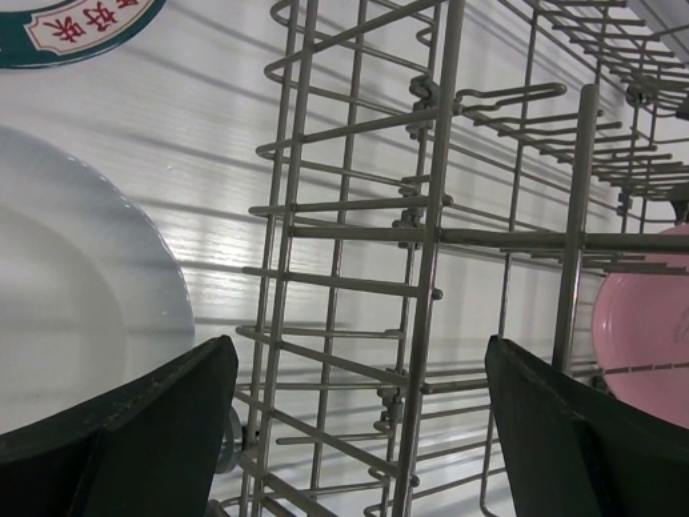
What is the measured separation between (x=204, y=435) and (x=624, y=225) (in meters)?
0.545

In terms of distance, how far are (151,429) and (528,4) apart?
46.4 cm

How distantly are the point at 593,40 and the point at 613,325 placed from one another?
0.289 meters

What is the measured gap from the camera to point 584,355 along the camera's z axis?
506 mm

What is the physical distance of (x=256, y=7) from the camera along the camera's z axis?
29.7 centimetres

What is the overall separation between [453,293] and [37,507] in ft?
1.196

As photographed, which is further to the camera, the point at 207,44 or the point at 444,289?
the point at 444,289

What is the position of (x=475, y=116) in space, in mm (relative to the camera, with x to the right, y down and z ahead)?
(101, -110, 402)

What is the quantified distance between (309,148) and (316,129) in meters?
0.012

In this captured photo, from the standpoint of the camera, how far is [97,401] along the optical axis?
0.096m

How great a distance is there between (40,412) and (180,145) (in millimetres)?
140

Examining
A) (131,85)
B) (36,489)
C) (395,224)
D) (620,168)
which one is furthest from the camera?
(620,168)

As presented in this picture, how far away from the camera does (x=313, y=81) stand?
32.2 cm

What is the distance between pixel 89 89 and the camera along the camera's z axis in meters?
0.246

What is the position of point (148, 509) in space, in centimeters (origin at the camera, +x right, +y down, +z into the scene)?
(-3.5, 4.5, 9.4)

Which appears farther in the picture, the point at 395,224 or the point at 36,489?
the point at 395,224

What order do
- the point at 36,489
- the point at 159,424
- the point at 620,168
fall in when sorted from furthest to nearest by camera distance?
1. the point at 620,168
2. the point at 159,424
3. the point at 36,489

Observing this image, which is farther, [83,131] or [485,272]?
[485,272]

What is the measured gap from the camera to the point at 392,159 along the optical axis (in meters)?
0.362

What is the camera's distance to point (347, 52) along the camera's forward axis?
1.109 ft

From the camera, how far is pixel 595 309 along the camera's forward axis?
19.56 inches

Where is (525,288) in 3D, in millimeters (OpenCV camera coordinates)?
(167, 28, 469)

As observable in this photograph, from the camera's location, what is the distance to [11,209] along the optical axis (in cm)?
22.7
